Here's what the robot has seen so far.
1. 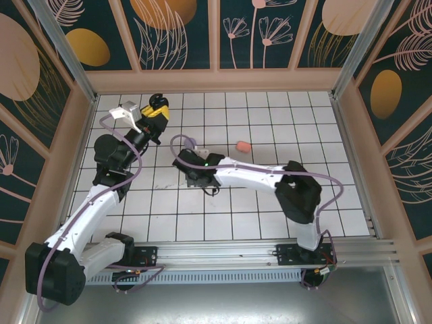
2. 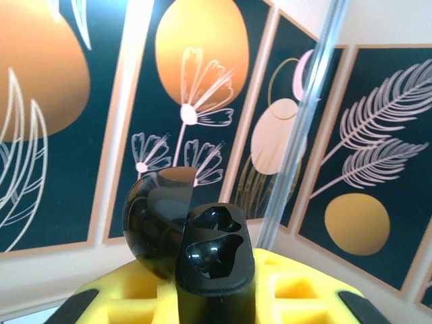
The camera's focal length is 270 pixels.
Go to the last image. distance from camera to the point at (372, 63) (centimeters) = 75.6
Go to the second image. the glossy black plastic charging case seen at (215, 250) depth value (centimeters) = 7.8
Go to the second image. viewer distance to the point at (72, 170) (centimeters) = 48.7
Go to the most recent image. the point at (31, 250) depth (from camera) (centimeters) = 48.2
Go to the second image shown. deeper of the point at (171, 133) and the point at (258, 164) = point at (258, 164)
